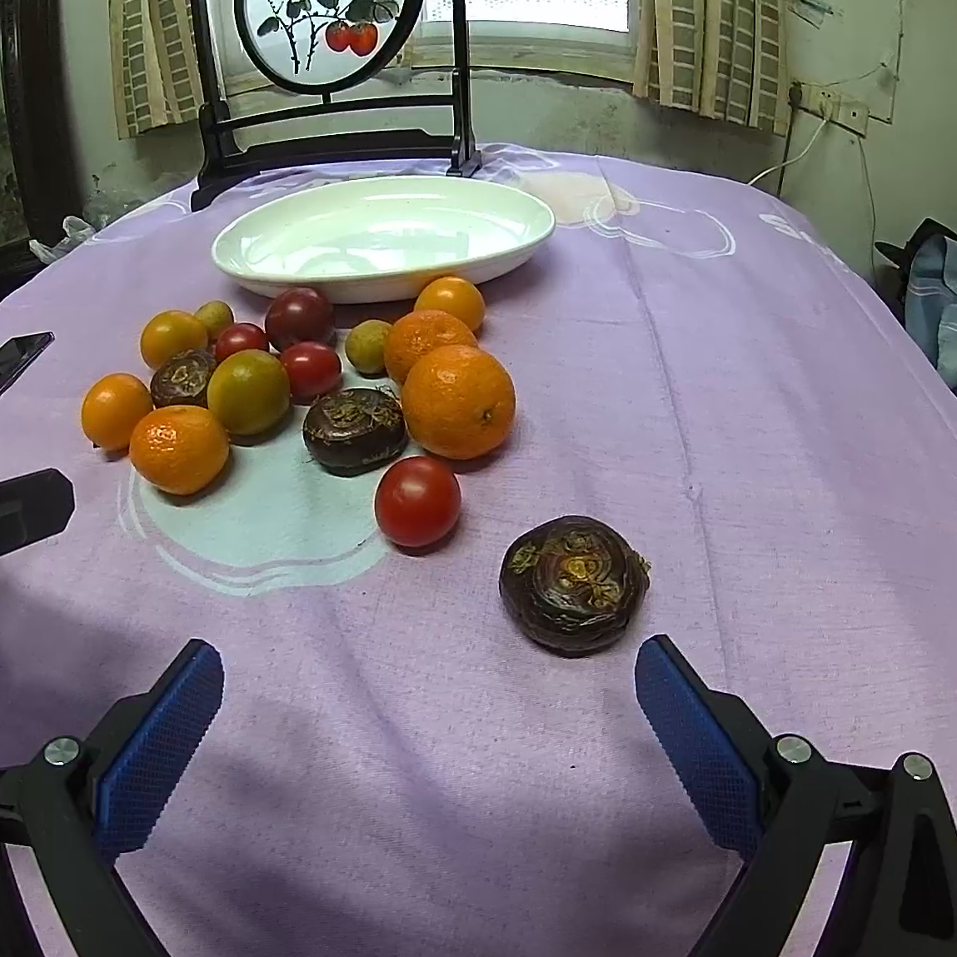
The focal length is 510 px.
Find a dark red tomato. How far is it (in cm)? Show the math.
Location: (417, 499)
Opposite edges: (417, 456), (417, 546)
Span in the image = 546 - 456 = 90 px
Real span ~ 3.1 cm
Distance = focal length * real span / span in the image = 510 * 3.1 / 90 = 17.6 cm
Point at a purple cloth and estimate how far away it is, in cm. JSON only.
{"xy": [417, 811], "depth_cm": 12.0}
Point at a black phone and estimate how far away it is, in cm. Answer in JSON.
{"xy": [19, 349], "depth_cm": 31.6}
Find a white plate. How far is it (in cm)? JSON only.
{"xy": [361, 240], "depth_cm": 37.7}
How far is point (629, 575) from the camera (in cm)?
14.3
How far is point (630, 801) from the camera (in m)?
0.12
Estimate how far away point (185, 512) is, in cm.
19.7
